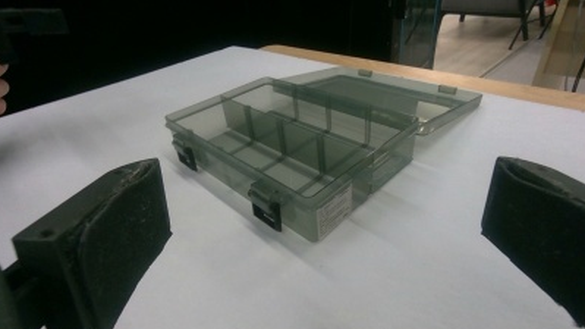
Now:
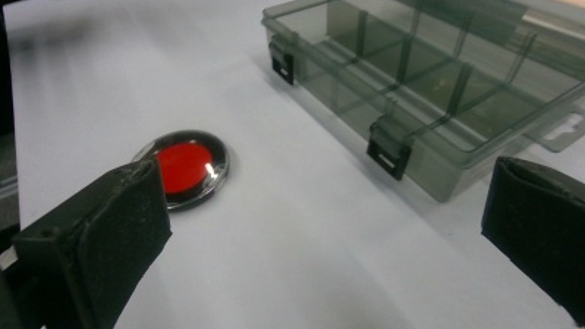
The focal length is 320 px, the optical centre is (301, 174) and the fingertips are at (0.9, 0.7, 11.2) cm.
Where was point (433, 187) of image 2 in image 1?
[306, 231]
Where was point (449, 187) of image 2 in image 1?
[314, 228]
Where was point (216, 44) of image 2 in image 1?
[132, 148]
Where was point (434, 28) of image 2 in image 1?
[313, 109]
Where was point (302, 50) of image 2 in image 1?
[197, 143]
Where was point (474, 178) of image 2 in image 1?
[336, 217]
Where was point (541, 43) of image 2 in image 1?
[376, 110]
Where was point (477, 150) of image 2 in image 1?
[317, 194]
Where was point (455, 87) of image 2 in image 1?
[317, 153]
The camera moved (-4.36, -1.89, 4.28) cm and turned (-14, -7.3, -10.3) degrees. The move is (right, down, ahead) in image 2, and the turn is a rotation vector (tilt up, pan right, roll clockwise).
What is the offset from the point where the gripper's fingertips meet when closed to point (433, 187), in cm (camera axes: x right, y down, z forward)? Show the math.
Match in image 1: (306, 231)
Lens distortion: small
Corrected for the turn = (306, 231) rotated by (14, 7.3, 10.3) degrees = (343, 156)
Disparity in x = 343 − 433 = -90 px
Pixels from centre = 343 − 301 = 42 px
Depth = (focal length × move right − pixels from centre × move ahead) / disparity = (320 × (-4.36) − 42 × 4.28) / (-90) = (-1395.2 − 179.76) / (-90) = -1574.96 / (-90) = 17.5 cm
Right of the camera = (x − centre x) × depth / focal length = (433 − 301) × 17.5 / 320 = 7.2 cm
Down from the camera = (y − centre y) × depth / focal length = (187 − 174) × 17.5 / 320 = 0.7 cm
From the fingertips = (right, down, depth) − fingertips = (7.2, 0.7, 17.5) − (0.9, 0.7, 11.2) = (6.3, 0.0, 6.3) cm
Would closing now pinch that exact spot? no
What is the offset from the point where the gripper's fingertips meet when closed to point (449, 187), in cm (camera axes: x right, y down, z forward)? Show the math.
Match in image 1: (314, 228)
Lens distortion: small
Corrected for the turn = (314, 228) rotated by (14, 7.3, 10.3) degrees = (352, 155)
Disparity in x = 352 − 449 = -97 px
Pixels from centre = 352 − 301 = 51 px
Depth = (focal length × move right − pixels from centre × move ahead) / disparity = (320 × (-4.36) − 51 × 4.28) / (-97) = (-1395.2 − 218.28) / (-97) = -1613.48 / (-97) = 16.6 cm
Right of the camera = (x − centre x) × depth / focal length = (449 − 301) × 16.6 / 320 = 7.7 cm
Down from the camera = (y − centre y) × depth / focal length = (187 − 174) × 16.6 / 320 = 0.7 cm
From the fingertips = (right, down, depth) − fingertips = (7.7, 0.7, 16.6) − (0.9, 0.7, 11.2) = (6.8, 0.0, 5.4) cm
Would closing now pinch that exact spot? no
